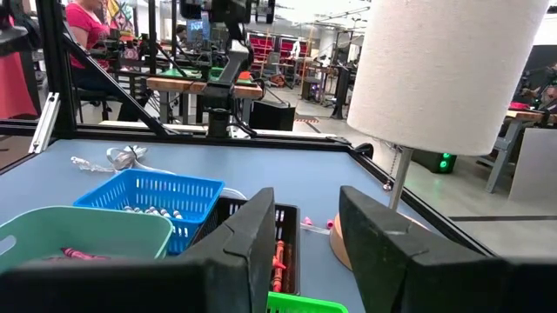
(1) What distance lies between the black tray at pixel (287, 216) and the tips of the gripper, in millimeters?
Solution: 272
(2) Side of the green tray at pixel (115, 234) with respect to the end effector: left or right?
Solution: left
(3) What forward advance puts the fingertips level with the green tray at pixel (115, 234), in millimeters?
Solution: 171
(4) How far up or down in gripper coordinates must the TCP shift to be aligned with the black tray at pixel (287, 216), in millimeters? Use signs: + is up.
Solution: -150
